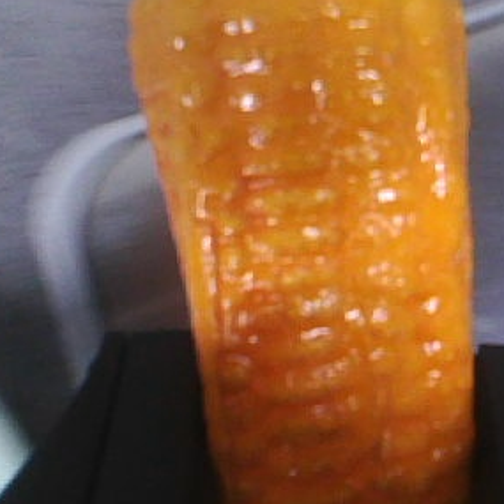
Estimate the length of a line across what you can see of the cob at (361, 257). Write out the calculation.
Physical size ~ 3.4 cm
Edge pixels: (186, 285), (471, 240)
Size in pixels = sqrt((471 - 186)**2 + (285 - 240)**2) = 289 px
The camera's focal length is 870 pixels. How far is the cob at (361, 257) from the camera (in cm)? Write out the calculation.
Depth = focal length * physical size / size in pixels = 870 * 3.4 / 289 = 10.2 cm
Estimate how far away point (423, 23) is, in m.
0.100
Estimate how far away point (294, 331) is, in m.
0.096
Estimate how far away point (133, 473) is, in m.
0.088
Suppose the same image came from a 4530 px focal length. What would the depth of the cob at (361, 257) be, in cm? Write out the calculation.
Depth = focal length * physical size / size in pixels = 4530 * 3.4 / 289 = 53.3 cm
